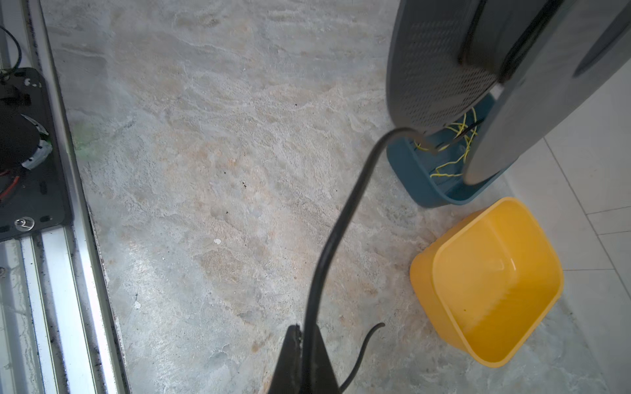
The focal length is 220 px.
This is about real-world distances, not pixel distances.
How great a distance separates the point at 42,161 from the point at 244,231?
0.801 ft

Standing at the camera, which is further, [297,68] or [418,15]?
[297,68]

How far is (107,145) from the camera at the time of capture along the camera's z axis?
0.295 meters

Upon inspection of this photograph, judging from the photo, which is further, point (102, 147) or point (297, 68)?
point (297, 68)

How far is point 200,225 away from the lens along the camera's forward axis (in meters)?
0.302

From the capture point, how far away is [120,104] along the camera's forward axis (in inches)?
12.25

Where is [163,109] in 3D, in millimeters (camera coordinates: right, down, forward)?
(-205, -142, 325)

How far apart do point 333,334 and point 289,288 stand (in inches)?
3.43

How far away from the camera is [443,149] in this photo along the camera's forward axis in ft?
1.443

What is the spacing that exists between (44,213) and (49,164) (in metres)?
0.057

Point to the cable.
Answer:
(336, 225)

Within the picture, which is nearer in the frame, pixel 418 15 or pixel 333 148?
pixel 418 15

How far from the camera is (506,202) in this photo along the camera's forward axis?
375 mm

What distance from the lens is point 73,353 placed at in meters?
0.238

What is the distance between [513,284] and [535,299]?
0.150ft

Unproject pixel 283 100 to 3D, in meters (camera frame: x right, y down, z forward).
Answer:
(-0.036, -0.179, 0.379)

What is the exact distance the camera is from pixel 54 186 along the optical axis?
0.261 meters

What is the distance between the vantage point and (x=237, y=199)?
32.2 centimetres
